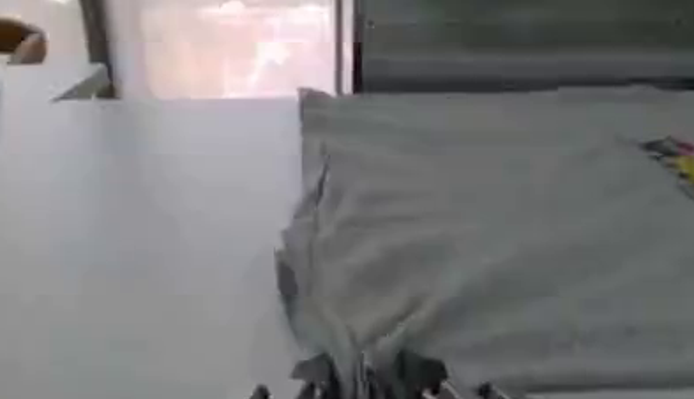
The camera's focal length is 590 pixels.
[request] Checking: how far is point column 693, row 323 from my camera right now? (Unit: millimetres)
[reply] Approximately 253 mm.
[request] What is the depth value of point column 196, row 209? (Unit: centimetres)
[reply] 36.3 cm from the camera.
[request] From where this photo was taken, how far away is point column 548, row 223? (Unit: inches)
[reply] It's about 13.4 in away.
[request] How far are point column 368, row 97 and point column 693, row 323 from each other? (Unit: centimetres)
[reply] 40.6 cm
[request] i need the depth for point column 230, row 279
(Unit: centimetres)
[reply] Looks like 28.8 cm.
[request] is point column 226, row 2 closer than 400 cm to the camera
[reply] yes
